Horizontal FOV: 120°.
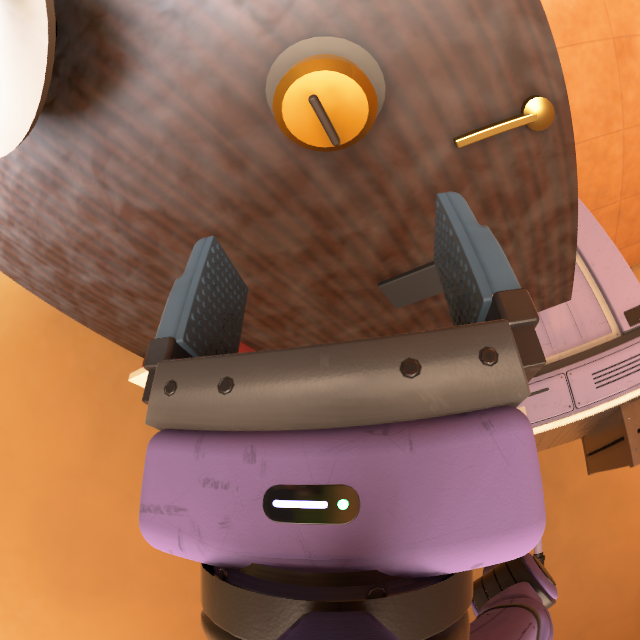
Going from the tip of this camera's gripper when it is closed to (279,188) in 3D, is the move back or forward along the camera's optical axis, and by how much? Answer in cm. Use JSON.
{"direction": "forward", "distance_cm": 15.5}

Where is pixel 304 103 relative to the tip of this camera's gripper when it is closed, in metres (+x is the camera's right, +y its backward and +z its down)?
(-0.014, -0.027, -0.101)

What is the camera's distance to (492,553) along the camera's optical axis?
38mm

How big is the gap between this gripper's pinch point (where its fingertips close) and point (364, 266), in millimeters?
253

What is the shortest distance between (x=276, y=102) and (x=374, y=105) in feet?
0.20

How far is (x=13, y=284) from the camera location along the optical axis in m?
0.47

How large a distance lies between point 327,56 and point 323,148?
2.57 inches

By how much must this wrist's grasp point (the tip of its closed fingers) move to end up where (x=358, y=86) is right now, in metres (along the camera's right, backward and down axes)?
(0.019, -0.016, -0.107)

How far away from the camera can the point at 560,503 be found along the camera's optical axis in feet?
3.40

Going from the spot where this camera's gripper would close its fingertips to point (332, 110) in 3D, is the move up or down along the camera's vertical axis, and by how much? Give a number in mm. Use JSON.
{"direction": "up", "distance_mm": 98}

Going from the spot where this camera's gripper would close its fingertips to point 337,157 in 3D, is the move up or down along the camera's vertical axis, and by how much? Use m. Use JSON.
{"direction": "up", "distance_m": 0.117}

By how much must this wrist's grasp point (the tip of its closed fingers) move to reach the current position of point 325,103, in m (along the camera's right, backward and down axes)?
(-0.001, -0.027, -0.100)

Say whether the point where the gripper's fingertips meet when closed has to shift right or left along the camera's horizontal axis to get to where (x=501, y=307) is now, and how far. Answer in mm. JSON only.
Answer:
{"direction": "right", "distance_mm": 43}

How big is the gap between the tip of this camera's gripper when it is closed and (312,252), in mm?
234

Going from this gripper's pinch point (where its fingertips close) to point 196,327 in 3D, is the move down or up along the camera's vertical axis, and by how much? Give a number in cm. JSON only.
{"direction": "down", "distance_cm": 3.5}

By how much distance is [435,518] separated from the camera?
0.144 feet

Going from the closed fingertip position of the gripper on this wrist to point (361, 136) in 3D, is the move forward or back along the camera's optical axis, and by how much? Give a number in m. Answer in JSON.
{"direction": "forward", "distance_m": 0.050}

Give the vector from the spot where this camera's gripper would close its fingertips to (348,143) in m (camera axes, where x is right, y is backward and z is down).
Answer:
(0.015, -0.053, -0.086)

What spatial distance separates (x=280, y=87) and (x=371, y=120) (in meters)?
0.06

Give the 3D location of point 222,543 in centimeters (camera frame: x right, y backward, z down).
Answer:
(-2.0, -4.9, 4.6)
